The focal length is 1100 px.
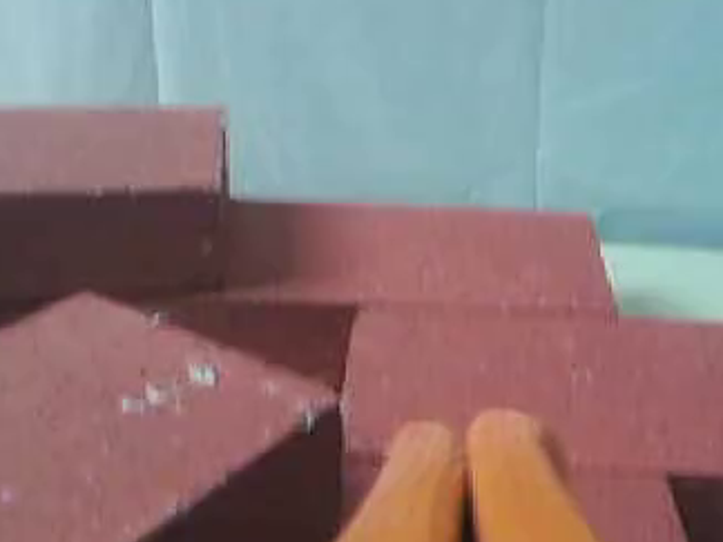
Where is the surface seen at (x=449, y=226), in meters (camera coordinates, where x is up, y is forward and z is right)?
(0.024, 0.582, 0.047)

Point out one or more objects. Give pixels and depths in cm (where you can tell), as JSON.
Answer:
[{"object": "flat brick", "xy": [659, 413], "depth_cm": 42.5}, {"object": "tilted brick", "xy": [12, 480]}]

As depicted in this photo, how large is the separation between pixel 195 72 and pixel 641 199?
29.2 cm

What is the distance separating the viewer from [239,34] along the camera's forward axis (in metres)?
0.678

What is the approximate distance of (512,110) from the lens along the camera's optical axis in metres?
0.677

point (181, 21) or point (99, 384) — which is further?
point (181, 21)

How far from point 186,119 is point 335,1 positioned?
0.145 meters

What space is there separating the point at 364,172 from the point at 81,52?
0.618 ft

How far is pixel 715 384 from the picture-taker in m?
0.446

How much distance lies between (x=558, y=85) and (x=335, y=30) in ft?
0.463

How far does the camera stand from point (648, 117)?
667 millimetres

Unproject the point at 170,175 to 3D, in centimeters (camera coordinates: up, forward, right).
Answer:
(4.3, 50.3, -8.5)

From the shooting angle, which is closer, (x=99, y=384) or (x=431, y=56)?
(x=99, y=384)

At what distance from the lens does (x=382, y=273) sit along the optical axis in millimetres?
530

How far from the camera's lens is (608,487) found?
1.268ft

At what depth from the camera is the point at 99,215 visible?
494 mm

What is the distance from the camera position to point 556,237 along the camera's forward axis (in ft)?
1.880
